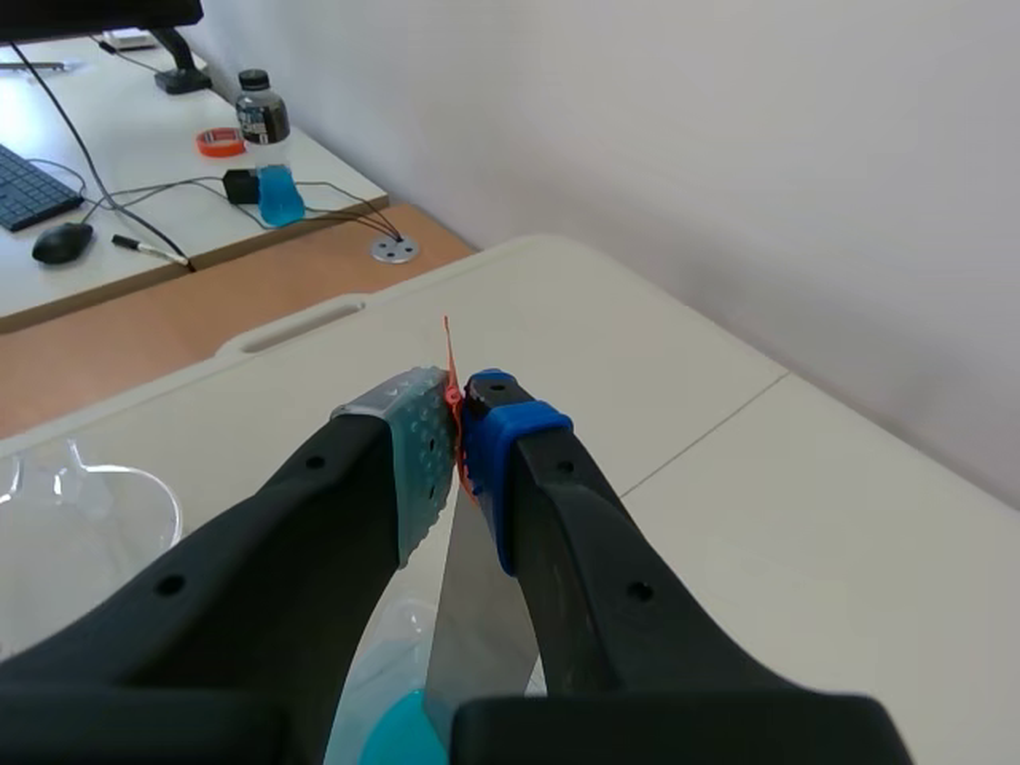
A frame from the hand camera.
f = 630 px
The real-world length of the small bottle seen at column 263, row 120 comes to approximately 13 cm.
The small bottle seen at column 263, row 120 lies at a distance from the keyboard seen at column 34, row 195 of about 44 cm.
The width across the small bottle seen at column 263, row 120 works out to 6 cm.
